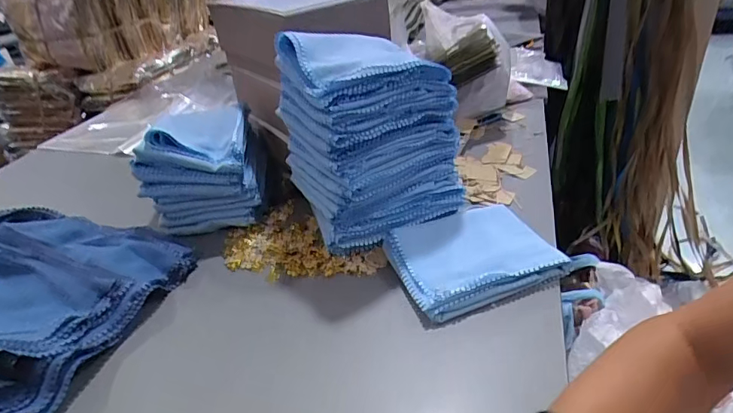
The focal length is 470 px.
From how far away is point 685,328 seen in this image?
343mm

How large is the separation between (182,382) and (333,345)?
19.9 centimetres

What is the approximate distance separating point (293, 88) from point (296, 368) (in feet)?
1.174

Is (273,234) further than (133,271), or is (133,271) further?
(273,234)

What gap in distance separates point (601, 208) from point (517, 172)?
0.599m

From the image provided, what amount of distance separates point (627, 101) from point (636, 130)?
0.083 metres

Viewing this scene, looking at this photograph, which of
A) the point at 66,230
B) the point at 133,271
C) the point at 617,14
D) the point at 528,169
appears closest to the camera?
the point at 133,271

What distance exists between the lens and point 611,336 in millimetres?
1024

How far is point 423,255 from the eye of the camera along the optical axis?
1.969ft

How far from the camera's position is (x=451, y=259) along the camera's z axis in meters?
0.594

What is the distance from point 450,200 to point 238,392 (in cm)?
38.7

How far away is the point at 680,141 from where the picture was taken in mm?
1272

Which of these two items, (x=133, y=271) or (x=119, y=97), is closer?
(x=133, y=271)

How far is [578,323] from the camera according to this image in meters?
1.075

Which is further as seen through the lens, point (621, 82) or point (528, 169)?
point (621, 82)

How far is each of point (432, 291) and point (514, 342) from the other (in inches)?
4.43

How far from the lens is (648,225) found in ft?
4.471

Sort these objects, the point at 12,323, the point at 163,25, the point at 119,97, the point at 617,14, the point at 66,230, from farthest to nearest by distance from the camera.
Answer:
1. the point at 163,25
2. the point at 119,97
3. the point at 617,14
4. the point at 66,230
5. the point at 12,323

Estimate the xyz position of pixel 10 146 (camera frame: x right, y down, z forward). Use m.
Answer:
(-1.256, -0.211, 1.643)

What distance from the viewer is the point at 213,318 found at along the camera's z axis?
57.3 centimetres

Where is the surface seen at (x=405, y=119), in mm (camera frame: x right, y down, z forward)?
(51, -114, 609)

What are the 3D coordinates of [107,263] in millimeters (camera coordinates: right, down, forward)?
(-353, 77, 634)

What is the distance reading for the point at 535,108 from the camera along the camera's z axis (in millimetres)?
1063
